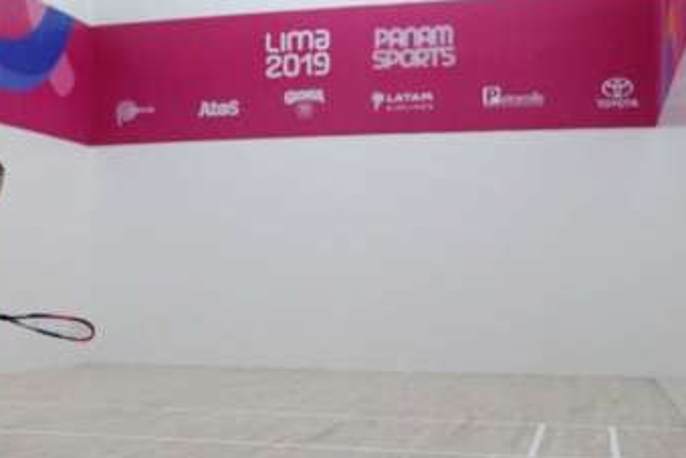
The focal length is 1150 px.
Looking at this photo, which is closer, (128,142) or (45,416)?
(45,416)

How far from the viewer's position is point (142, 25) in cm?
762

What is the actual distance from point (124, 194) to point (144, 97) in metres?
0.65

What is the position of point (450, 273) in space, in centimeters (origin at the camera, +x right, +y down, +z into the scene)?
(64, 27, 709)

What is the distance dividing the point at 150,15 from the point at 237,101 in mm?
881

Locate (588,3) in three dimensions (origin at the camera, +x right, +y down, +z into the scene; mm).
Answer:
(1418, -1323, 7113)

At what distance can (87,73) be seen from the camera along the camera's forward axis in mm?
7563

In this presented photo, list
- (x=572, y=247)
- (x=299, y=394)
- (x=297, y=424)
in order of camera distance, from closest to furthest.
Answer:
1. (x=297, y=424)
2. (x=299, y=394)
3. (x=572, y=247)

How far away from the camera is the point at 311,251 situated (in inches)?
286

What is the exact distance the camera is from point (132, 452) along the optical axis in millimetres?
3483

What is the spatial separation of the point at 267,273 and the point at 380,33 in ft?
5.40

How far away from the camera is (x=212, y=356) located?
7.37m

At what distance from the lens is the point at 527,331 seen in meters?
7.01

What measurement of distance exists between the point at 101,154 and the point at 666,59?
3.60 meters

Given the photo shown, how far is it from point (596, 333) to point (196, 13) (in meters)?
3.22

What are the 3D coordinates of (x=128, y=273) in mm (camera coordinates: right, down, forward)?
(-1427, 292, 7505)

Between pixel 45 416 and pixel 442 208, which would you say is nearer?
pixel 45 416

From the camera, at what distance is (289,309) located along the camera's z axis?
7287 millimetres

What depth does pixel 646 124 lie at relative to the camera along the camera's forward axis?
700cm

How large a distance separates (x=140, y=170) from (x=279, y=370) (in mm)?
1638

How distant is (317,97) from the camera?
731 cm

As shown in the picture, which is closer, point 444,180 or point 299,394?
point 299,394

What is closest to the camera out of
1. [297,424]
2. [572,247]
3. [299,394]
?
[297,424]
